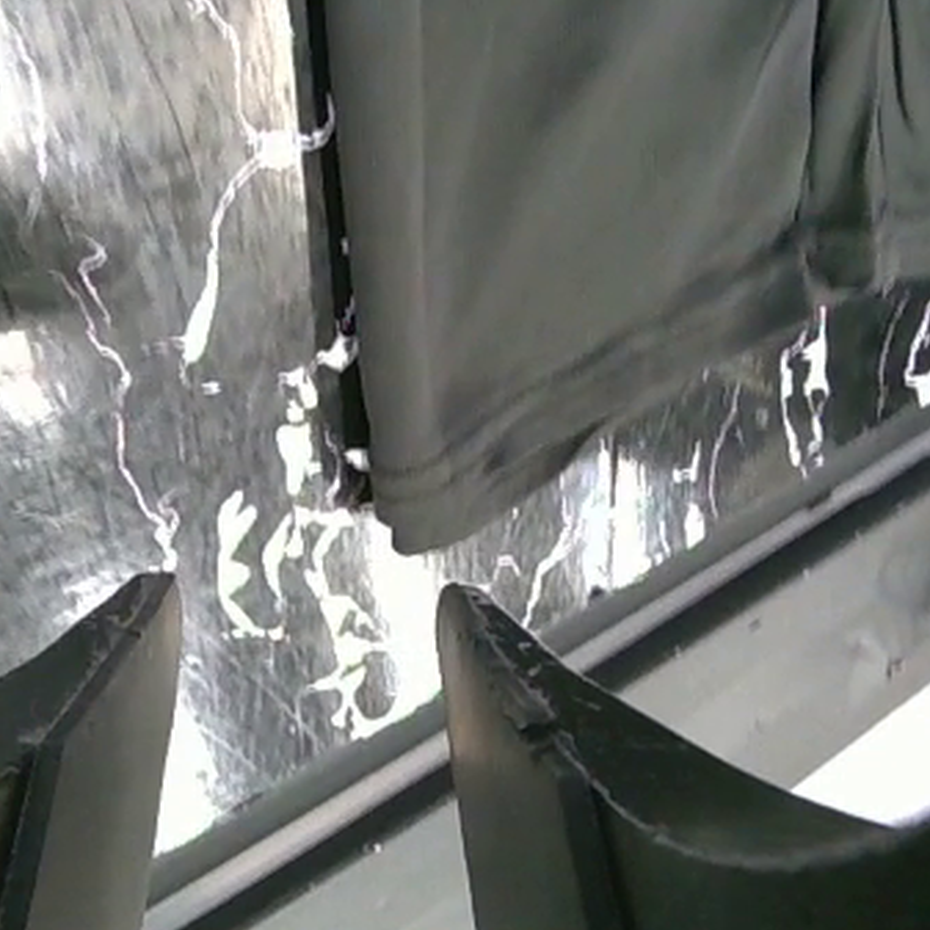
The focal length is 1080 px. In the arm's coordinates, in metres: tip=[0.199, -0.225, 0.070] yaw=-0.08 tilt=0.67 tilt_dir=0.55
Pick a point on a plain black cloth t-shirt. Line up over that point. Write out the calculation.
Plain black cloth t-shirt: at (694, 64)
Spot straight below the gripper: (133, 436)
Offset right in the picture ≈ 0.129 m
Offset up in the picture ≈ 0.056 m
Picture right, in the arm's axes = (cos(yaw), sin(yaw)) = (cos(-0.08), sin(-0.08)) = (0.997, -0.080)
Picture up, in the arm's axes = (-sin(yaw), cos(yaw)) = (0.080, 0.997)
Move = offset right × picture right + offset up × picture up = 0.129 × (0.997, -0.080) + 0.056 × (0.080, 0.997) = (0.133, 0.046) m
Target = tip + move = (0.199, -0.225) + (0.133, 0.046) = (0.332, -0.179) m
Distance to move = √(0.133² + 0.046²) = 0.141 m
Lined up already (within 0.02 m)? 0.141 ≥ 0.02, so no
